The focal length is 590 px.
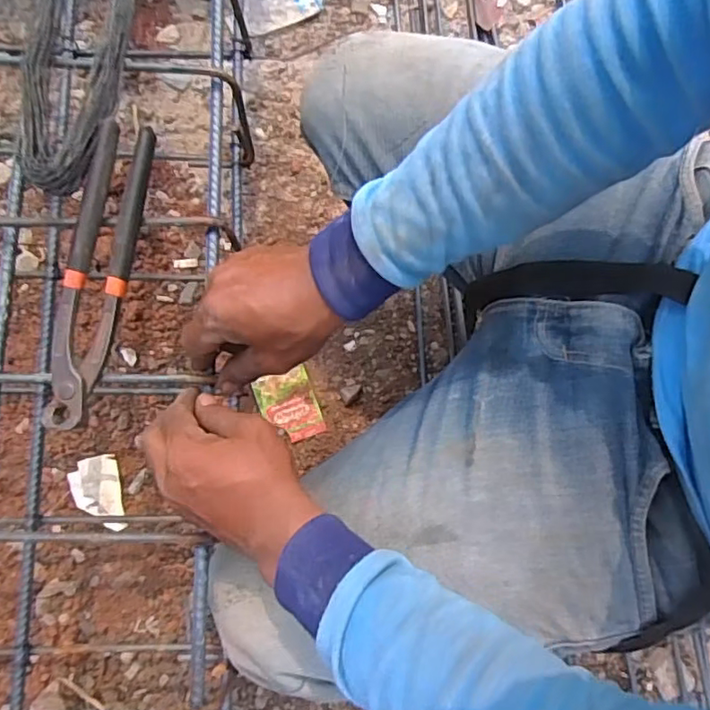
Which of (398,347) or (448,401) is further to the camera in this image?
(398,347)

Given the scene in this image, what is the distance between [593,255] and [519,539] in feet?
0.64

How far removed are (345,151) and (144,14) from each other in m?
0.52

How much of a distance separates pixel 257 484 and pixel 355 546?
73 millimetres

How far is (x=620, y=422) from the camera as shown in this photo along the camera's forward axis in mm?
361

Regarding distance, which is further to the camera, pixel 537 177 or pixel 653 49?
pixel 537 177

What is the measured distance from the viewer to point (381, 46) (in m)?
0.48

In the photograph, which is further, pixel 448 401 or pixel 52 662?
pixel 52 662

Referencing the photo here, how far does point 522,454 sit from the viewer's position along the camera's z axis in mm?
375

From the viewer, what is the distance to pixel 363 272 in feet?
1.15

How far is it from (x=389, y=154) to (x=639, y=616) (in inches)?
15.05

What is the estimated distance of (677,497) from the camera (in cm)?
36.0

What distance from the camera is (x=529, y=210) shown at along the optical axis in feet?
1.03

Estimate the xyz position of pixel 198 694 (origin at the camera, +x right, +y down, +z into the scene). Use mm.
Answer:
(-108, 234, 406)

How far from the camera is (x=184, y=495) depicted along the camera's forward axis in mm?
370

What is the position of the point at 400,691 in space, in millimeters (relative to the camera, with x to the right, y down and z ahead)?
(22, 160, 274)

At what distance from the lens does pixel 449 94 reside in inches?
17.47

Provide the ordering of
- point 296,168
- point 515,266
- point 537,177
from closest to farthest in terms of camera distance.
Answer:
1. point 537,177
2. point 515,266
3. point 296,168

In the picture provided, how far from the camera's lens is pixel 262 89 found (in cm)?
80.6

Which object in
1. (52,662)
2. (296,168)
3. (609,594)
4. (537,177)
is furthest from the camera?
(296,168)

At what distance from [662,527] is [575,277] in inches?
6.80

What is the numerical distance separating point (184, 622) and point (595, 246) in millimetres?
553

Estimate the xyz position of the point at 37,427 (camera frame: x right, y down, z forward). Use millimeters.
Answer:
(-371, 85, 710)
